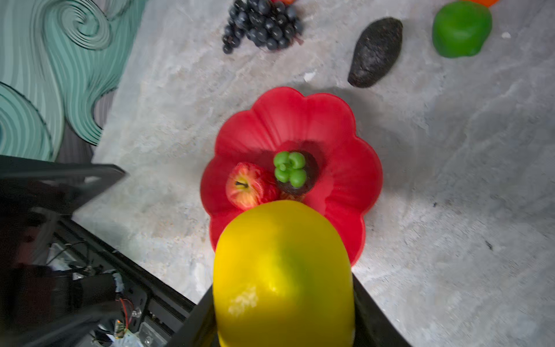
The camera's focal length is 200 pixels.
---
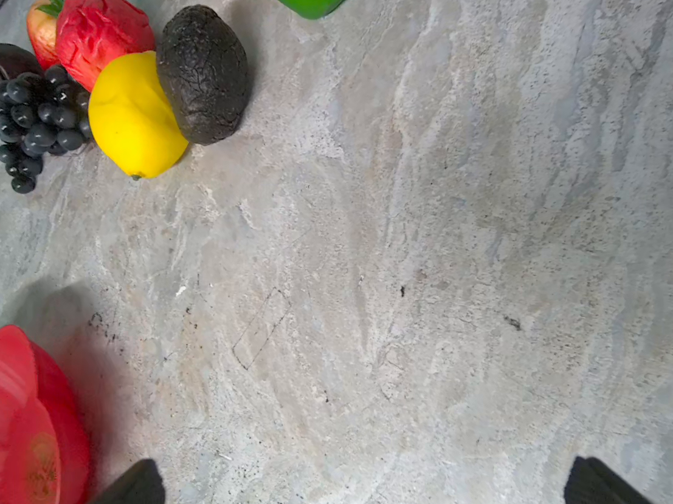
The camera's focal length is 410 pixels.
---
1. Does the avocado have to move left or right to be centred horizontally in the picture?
right
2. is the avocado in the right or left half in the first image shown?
right
